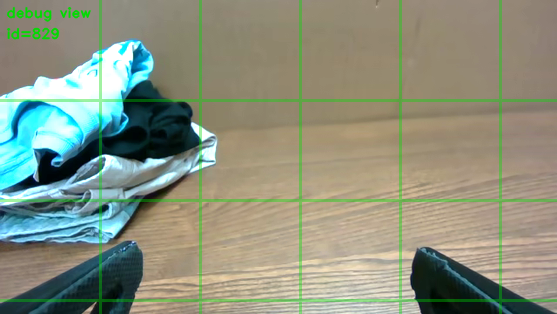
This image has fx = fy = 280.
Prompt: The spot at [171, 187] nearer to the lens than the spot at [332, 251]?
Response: No

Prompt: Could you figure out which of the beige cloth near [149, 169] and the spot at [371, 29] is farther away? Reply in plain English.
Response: Comparing the spot at [371, 29] and the beige cloth near [149, 169], the more distant object is the spot at [371, 29].

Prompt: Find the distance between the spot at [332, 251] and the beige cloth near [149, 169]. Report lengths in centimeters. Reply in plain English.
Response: The estimated distance from the beige cloth near [149, 169] to the spot at [332, 251] is 24.2 centimeters.

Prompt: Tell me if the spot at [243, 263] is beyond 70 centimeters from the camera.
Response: No

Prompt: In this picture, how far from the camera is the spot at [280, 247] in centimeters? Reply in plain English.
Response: By my estimate, the spot at [280, 247] is 32.6 centimeters from the camera.

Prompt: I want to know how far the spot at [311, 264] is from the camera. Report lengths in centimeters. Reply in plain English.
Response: Measured from the camera, the spot at [311, 264] is 30.4 centimeters away.

